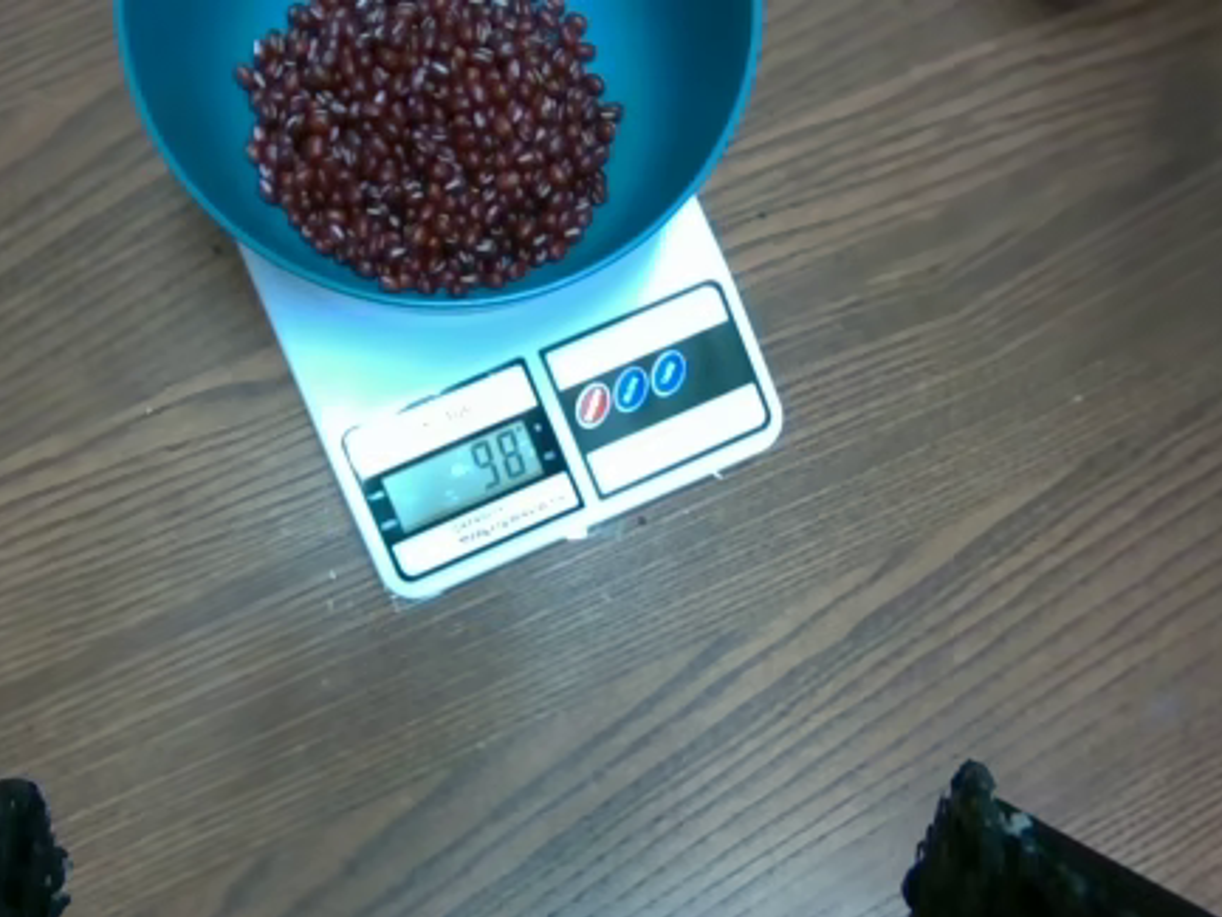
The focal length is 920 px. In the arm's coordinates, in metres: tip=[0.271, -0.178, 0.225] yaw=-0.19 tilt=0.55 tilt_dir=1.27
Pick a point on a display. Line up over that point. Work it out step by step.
Display: pixel (467, 475)
Spot straight below the gripper: (457, 662)
Gap right in the image ~ 0.002 m
Gap up in the image ~ 0.065 m
Image right, in the arm's axes = (cos(yaw), sin(yaw)) = (cos(-0.19), sin(-0.19)) = (0.982, -0.189)
Image up, in the arm's axes = (-sin(yaw), cos(yaw)) = (0.189, 0.982)
Move = gap right * image right + gap up * image up = 0.002 * (0.982, -0.189) + 0.065 * (0.189, 0.982) = (0.014, 0.063) m
New position = tip + move = (0.271, -0.178) + (0.014, 0.063) = (0.285, -0.115) m
Length of the move = sqrt(0.014**2 + 0.063**2) = 0.065 m
Lined up before moving (within 0.02 m)? 0.065 >= 0.02, so no
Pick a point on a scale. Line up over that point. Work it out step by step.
Scale: pixel (517, 418)
Spot straight below the gripper: (457, 662)
Gap right in the image ~ 0.018 m
Gap up in the image ~ 0.084 m
Image right, in the arm's axes = (cos(yaw), sin(yaw)) = (cos(-0.19), sin(-0.19)) = (0.982, -0.189)
Image up, in the arm's axes = (-sin(yaw), cos(yaw)) = (0.189, 0.982)
Move = gap right * image right + gap up * image up = 0.018 * (0.982, -0.189) + 0.084 * (0.189, 0.982) = (0.034, 0.079) m
New position = tip + move = (0.271, -0.178) + (0.034, 0.079) = (0.305, -0.099) m
Length of the move = sqrt(0.034**2 + 0.079**2) = 0.086 m
Lined up before moving (within 0.02 m)? 0.086 >= 0.02, so no
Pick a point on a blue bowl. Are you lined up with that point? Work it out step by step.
Blue bowl: pixel (675, 43)
Spot straight below the gripper: (457, 662)
Gap right in the image ~ 0.063 m
Gap up in the image ~ 0.195 m
Image right, in the arm's axes = (cos(yaw), sin(yaw)) = (cos(-0.19), sin(-0.19)) = (0.982, -0.189)
Image up, in the arm's axes = (-sin(yaw), cos(yaw)) = (0.189, 0.982)
Move = gap right * image right + gap up * image up = 0.063 * (0.982, -0.189) + 0.195 * (0.189, 0.982) = (0.099, 0.180) m
New position = tip + move = (0.271, -0.178) + (0.099, 0.180) = (0.370, 0.002) m
Length of the move = sqrt(0.099**2 + 0.180**2) = 0.205 m
Lined up (within 0.02 m)? 0.205 >= 0.02, so no
